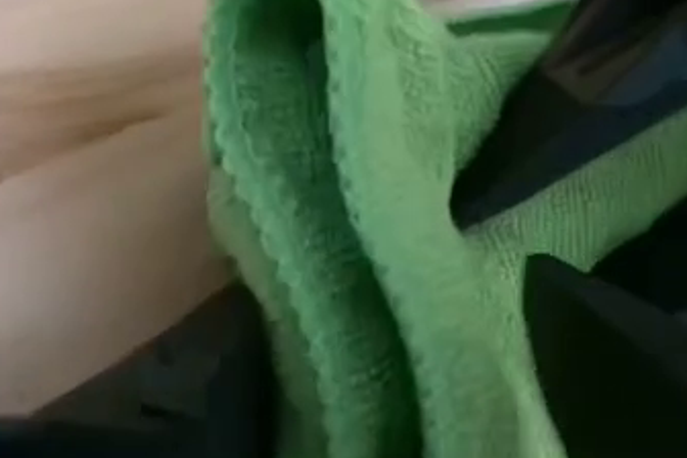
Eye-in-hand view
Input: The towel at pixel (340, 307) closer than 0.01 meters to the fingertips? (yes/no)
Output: no
